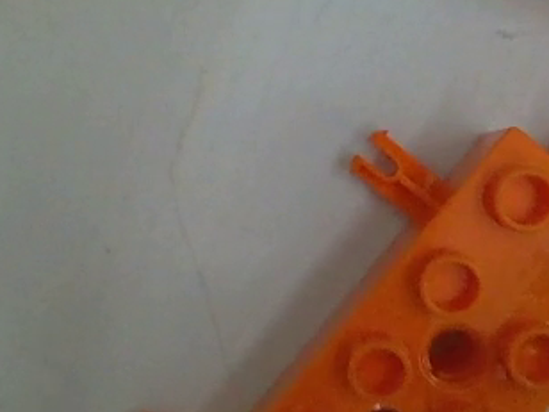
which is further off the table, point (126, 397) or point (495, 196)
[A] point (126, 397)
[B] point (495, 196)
[B] point (495, 196)

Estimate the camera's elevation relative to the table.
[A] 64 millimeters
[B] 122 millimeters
[B] 122 millimeters

